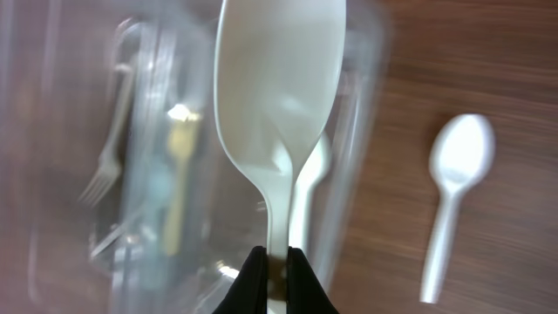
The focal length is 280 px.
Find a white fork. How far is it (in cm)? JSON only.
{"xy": [109, 170], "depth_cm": 31.9}
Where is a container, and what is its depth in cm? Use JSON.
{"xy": [88, 262], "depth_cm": 33.7}
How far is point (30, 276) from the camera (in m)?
0.360
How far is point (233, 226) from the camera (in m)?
0.289
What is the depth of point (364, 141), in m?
0.253
